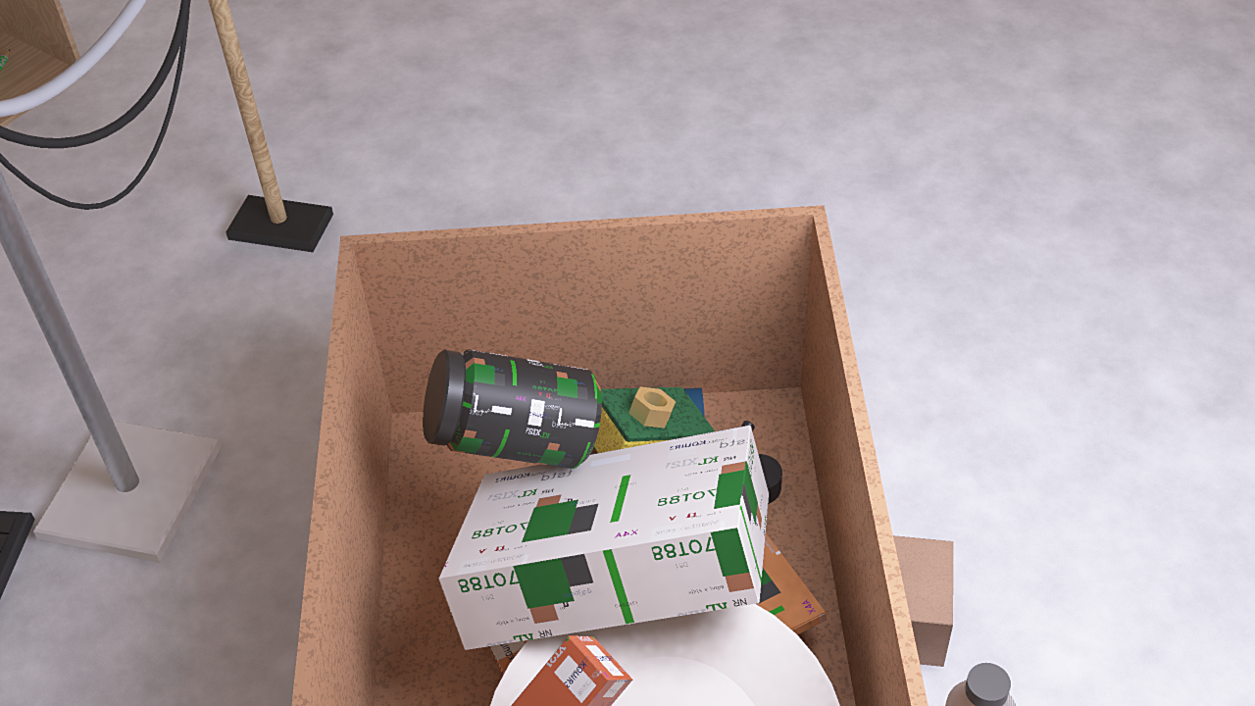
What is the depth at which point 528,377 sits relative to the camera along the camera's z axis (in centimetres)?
115.1

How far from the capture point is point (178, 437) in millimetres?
1389

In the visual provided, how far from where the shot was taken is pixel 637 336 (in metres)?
1.355

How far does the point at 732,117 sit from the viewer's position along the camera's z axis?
1688 millimetres

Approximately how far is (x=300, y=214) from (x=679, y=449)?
0.598m

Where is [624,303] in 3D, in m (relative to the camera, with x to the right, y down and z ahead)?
(-0.003, -0.043, 1.322)

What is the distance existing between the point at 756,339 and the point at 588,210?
0.308 metres

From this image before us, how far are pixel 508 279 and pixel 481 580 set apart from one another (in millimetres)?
304

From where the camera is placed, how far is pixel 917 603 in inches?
46.72

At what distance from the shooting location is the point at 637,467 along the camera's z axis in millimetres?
1169

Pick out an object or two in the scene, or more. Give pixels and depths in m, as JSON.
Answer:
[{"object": "box", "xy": [611, 540], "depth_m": 1.074}, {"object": "nut", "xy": [652, 407], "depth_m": 1.252}]

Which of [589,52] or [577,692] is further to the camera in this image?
[589,52]

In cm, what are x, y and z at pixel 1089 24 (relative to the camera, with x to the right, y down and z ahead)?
(53.7, -38.2, 177.7)

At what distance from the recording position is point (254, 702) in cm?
122.1

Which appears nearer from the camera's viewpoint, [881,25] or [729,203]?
[729,203]

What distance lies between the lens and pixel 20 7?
5.795ft

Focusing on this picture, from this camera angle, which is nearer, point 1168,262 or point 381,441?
point 381,441

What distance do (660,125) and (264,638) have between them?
72.7 cm
